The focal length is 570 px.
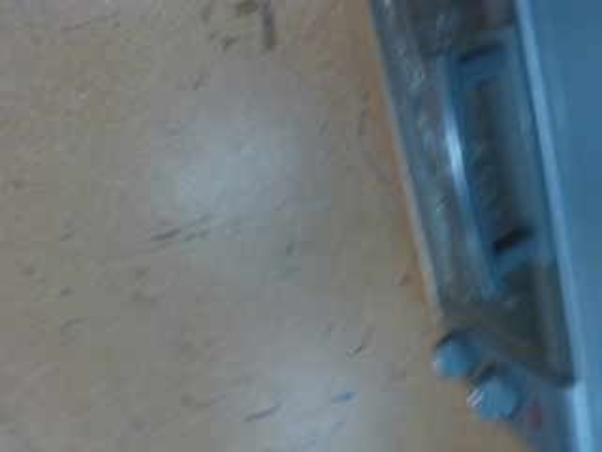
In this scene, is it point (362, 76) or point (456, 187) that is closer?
point (456, 187)

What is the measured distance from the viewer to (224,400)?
608 millimetres

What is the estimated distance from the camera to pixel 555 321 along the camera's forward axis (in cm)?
35.3

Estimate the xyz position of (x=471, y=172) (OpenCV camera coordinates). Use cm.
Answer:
(8.3, -2.6, 29.8)

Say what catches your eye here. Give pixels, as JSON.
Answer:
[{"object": "oven", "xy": [480, 189]}]

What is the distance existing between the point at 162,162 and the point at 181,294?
132mm

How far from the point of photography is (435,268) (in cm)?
50.3

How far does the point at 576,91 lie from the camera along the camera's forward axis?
0.30 m

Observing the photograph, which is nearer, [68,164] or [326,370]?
[68,164]

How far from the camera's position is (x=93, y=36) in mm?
494

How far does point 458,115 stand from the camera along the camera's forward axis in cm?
28.6

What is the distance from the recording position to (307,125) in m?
0.54

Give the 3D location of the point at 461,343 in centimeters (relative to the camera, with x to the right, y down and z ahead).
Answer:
(12.6, 10.0, 47.9)

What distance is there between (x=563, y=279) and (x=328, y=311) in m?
0.29

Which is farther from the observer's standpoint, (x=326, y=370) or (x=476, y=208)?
(x=326, y=370)

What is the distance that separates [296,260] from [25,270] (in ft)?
0.84

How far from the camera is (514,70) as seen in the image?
300mm

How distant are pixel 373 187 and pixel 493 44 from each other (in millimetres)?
269
